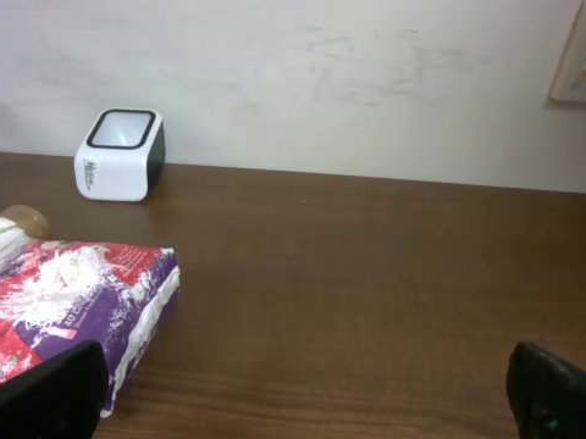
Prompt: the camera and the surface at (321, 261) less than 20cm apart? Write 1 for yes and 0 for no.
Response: 0

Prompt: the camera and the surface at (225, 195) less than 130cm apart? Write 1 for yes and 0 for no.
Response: 1

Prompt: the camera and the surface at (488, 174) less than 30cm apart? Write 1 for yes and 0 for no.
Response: 0

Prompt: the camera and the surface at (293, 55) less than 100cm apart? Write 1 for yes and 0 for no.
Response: 1

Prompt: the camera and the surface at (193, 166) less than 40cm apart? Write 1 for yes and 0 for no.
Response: 0

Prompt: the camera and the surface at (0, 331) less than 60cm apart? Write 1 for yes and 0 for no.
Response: 1

